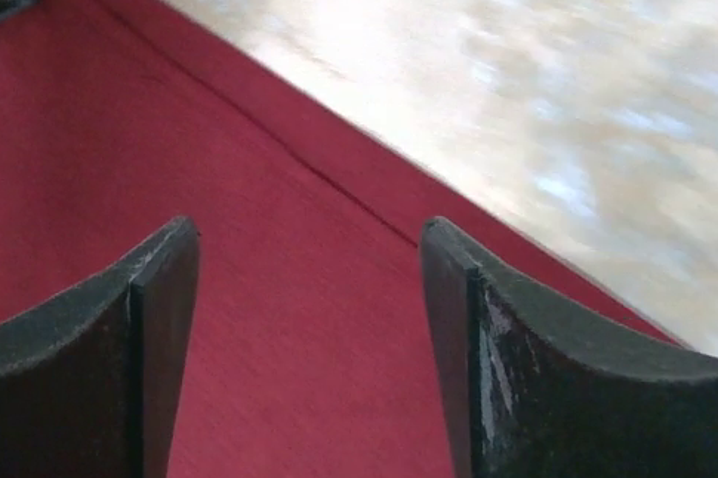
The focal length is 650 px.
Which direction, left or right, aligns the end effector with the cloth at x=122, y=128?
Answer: left
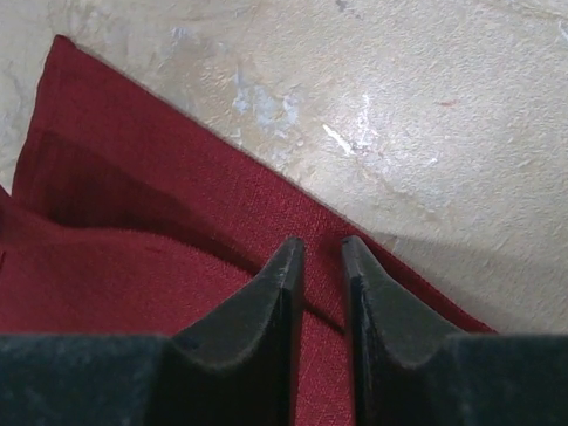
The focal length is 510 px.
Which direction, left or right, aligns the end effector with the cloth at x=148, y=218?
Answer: left
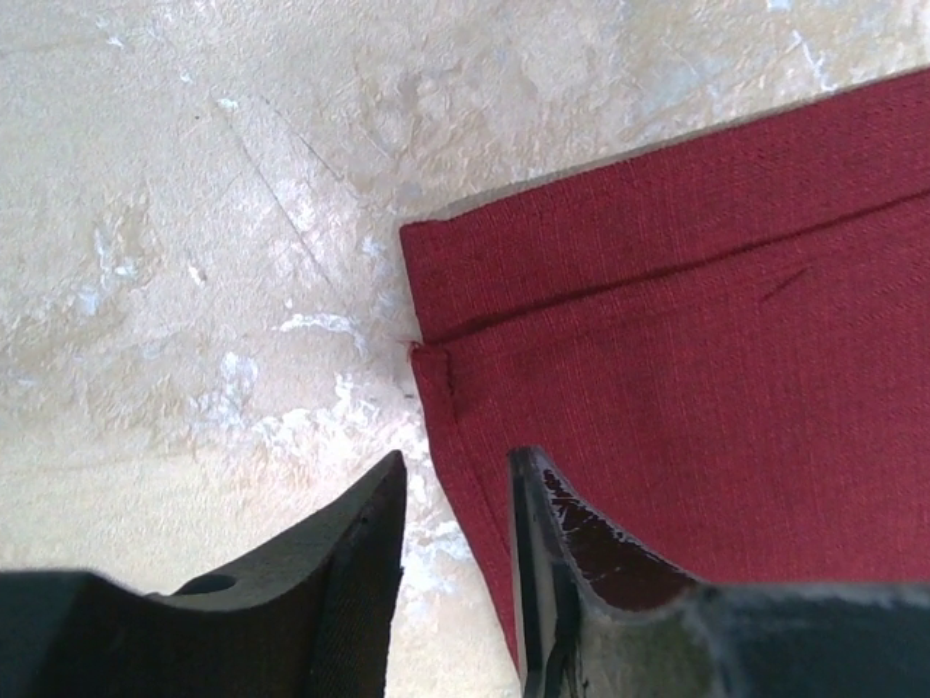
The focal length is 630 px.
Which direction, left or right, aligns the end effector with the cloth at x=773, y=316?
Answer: right
